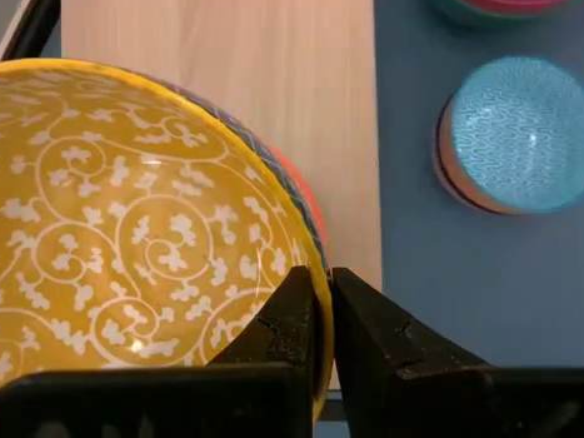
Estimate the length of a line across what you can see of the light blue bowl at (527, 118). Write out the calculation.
Physical size ~ 11.3 cm
Opposite edges: (528, 58), (528, 212)
Size in pixels = 212 - 58 = 154 px
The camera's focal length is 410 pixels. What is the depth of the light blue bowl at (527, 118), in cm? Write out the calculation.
Depth = focal length * physical size / size in pixels = 410 * 11.3 / 154 = 30.1 cm
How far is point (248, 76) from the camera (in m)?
0.24
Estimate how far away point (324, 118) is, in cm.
23.9
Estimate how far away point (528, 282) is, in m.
0.38
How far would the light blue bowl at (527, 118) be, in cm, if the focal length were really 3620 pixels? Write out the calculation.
Depth = focal length * physical size / size in pixels = 3620 * 11.3 / 154 = 265.6 cm
